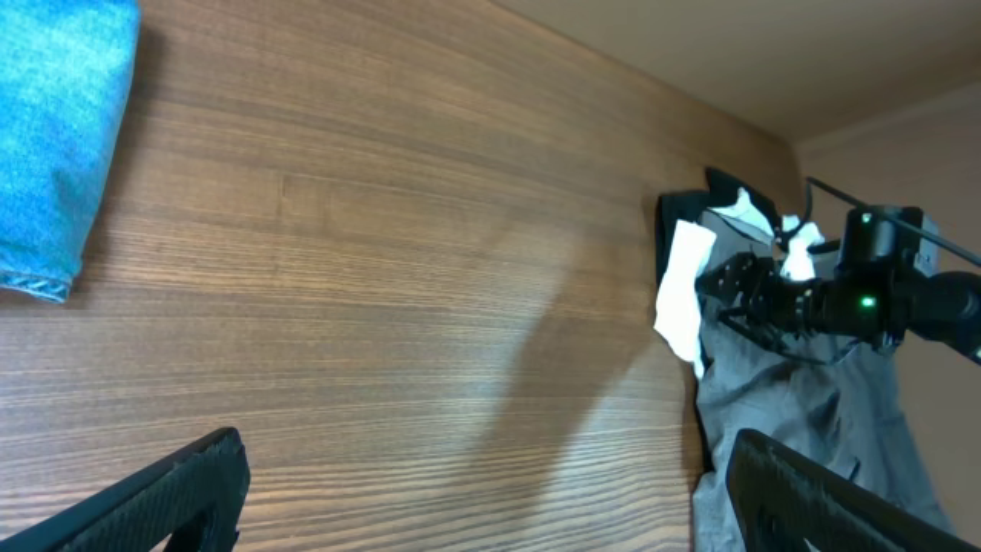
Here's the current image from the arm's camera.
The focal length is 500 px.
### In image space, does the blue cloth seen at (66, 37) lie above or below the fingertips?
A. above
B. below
A

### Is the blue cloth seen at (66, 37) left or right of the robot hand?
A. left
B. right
A

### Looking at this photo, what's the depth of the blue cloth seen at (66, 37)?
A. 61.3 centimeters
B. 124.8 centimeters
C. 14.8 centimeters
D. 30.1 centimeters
D

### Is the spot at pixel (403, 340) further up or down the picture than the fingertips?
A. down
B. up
B

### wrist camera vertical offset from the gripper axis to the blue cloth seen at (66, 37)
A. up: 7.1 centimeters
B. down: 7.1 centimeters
A

